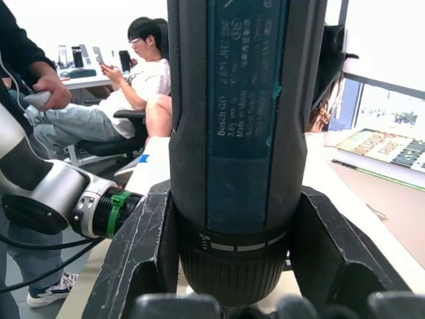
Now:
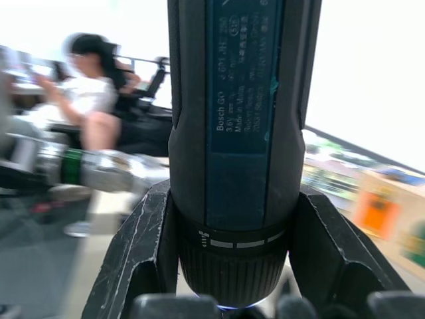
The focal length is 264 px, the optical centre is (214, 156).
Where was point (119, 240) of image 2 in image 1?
on the gripper
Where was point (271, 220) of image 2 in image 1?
on the gripper
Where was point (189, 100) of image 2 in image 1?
on the gripper
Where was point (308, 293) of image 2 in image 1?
on the gripper
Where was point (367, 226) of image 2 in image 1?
out of view
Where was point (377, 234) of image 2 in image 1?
out of view
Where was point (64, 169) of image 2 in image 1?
moved
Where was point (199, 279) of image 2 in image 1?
on the gripper
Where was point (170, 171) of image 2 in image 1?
on the gripper
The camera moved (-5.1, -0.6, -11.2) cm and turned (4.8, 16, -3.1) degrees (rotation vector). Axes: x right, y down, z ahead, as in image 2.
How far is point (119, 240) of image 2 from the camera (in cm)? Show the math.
Same point in image 1: it moves with the camera, so can't triangulate
Depth by eye ≈ 6.2 cm
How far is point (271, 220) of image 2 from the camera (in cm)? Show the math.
Same point in image 1: it moves with the camera, so can't triangulate
Depth by eye ≈ 7.0 cm
